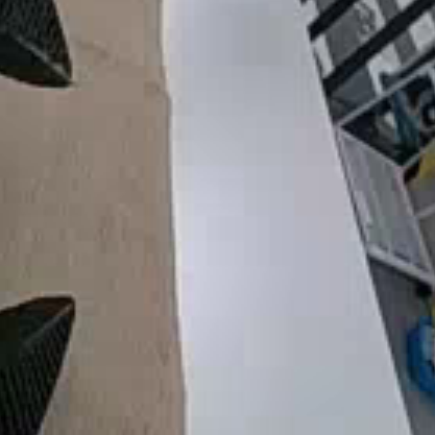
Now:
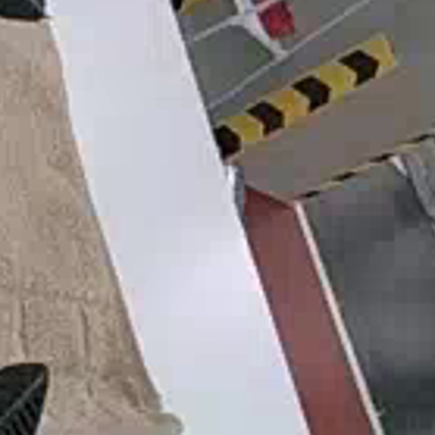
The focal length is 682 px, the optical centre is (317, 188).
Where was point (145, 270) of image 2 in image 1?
out of view
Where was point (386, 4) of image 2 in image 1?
out of view
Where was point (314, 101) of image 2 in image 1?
out of view
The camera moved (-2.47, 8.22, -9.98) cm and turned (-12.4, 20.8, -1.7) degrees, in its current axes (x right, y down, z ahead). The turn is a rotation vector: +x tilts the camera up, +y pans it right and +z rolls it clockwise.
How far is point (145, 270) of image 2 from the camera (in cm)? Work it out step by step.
Same point in image 1: out of view, so can't triangulate
Depth by eye ≈ 37.5 cm
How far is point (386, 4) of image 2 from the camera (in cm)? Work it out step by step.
Same point in image 1: out of view, so can't triangulate
Depth by eye ≈ 231.4 cm
